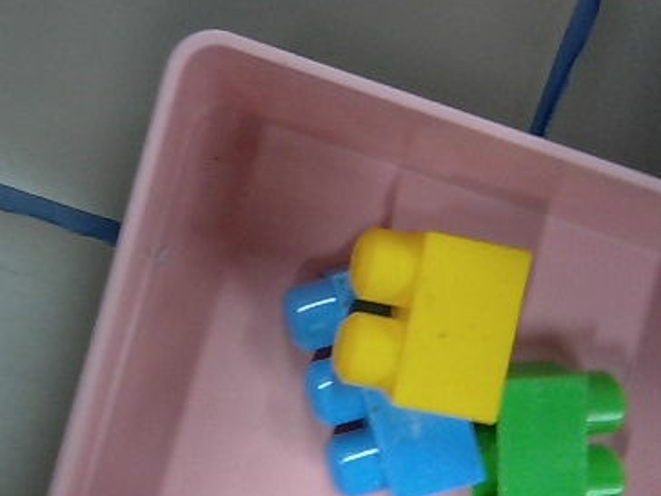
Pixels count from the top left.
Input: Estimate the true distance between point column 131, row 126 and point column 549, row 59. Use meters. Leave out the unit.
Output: 0.173
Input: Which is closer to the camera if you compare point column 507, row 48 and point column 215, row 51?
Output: point column 215, row 51
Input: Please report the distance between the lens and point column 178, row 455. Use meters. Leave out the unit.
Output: 0.345
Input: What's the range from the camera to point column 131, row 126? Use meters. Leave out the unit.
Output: 0.331
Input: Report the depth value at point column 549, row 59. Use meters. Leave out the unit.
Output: 0.359
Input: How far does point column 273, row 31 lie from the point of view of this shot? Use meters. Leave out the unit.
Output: 0.339
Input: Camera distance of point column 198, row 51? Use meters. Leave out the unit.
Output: 0.234
